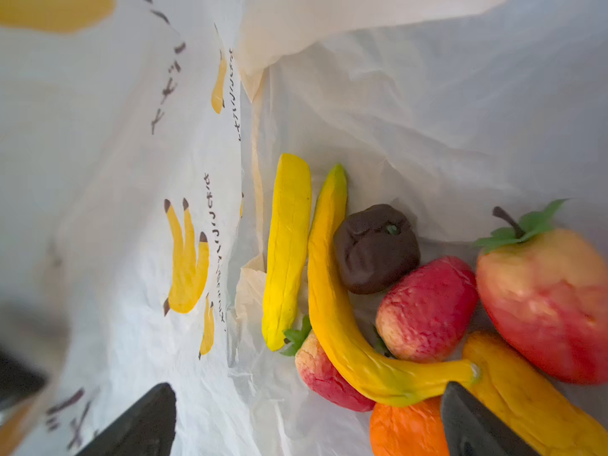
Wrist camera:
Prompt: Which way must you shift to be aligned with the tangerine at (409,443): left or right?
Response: Right.

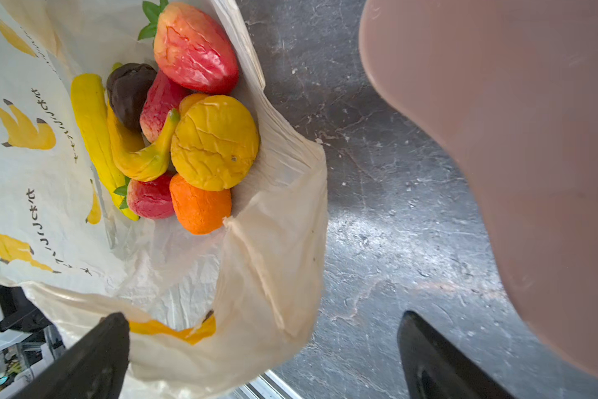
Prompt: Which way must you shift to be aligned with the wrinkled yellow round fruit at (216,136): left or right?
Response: Left.

